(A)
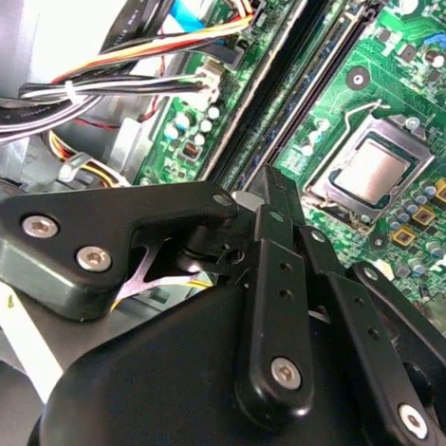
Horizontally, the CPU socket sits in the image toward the right.
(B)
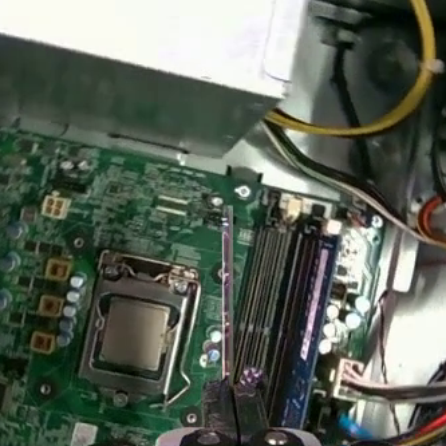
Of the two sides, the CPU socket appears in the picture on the left.
